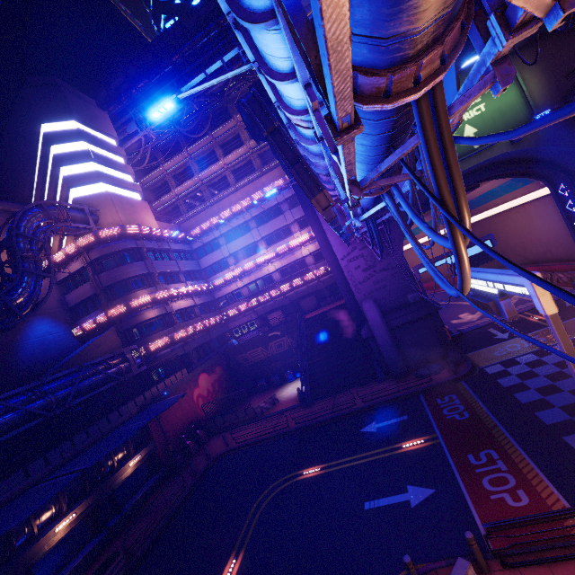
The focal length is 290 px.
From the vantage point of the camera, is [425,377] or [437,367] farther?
[437,367]

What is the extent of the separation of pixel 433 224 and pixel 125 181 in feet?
122

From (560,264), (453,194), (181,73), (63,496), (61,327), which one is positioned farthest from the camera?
(181,73)

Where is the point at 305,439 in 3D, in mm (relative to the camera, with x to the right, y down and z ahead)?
(1178, 10238, 19328)

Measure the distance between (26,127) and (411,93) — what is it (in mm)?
42367

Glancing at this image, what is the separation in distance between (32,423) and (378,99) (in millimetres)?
21061

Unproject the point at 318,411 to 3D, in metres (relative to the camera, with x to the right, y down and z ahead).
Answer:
(2.39, 9.53, 22.17)

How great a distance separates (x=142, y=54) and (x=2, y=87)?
27.3 metres

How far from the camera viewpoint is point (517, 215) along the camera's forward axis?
2975cm

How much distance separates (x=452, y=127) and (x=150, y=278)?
31.4 meters

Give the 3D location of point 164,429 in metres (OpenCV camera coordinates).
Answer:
(-10.22, 11.80, 23.97)

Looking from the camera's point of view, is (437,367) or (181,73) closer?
(437,367)

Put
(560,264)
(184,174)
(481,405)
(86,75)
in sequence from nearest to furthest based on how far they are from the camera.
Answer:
(481,405) → (560,264) → (184,174) → (86,75)

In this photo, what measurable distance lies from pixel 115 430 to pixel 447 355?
76.6 feet

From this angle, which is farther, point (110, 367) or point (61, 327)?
point (61, 327)

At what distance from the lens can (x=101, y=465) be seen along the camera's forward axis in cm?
1877

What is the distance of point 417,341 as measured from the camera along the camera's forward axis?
2200 cm

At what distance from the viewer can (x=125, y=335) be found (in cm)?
2920

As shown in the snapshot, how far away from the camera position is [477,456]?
39.1 feet

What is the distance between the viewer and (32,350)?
2598cm

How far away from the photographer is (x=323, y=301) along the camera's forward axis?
121 feet

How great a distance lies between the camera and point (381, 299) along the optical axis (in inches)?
896

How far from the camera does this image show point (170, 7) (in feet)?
213
